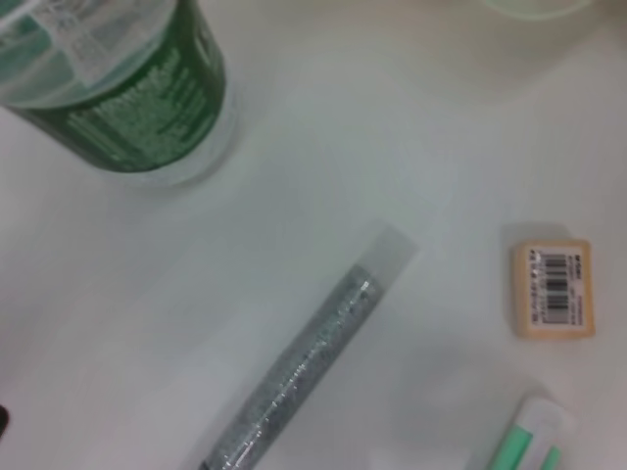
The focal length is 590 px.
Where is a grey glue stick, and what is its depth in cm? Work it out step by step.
Pixel: (295, 372)
Edge pixels: (291, 343), (326, 371)
Size in the image = √((326 − 291)² + (371 − 343)²) = 45 px
Physical size ≈ 1.5 cm
Distance = focal length × physical size / size in the image = 590 × 1.5 / 45 = 19.7 cm
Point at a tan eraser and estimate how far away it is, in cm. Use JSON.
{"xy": [551, 289], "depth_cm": 18.9}
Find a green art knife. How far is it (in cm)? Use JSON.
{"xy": [518, 441], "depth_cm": 19.0}
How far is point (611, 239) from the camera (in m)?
0.202
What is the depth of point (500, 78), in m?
0.214
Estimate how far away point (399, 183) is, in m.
0.210
